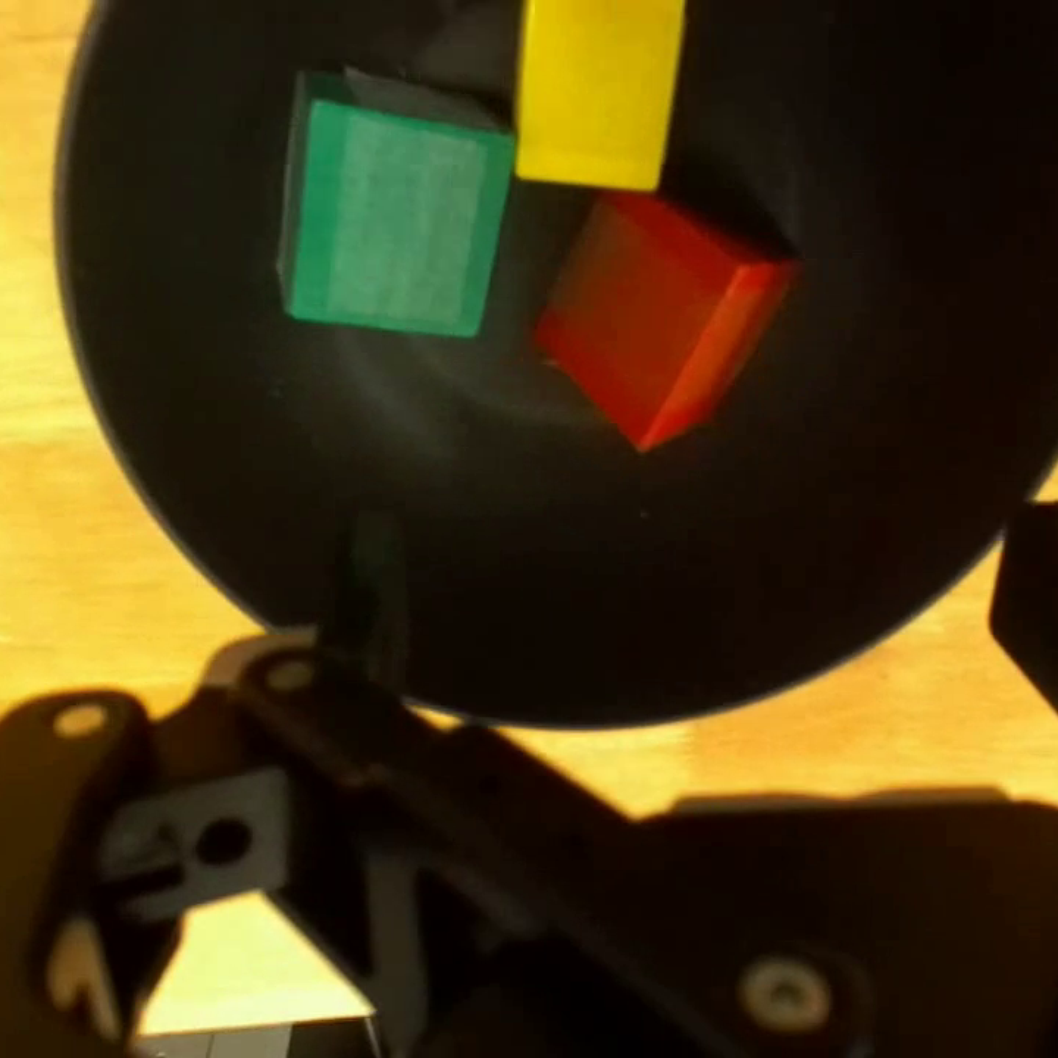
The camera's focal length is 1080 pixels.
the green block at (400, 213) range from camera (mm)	195
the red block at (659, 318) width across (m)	0.043
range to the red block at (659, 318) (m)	0.215
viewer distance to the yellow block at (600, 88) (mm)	188
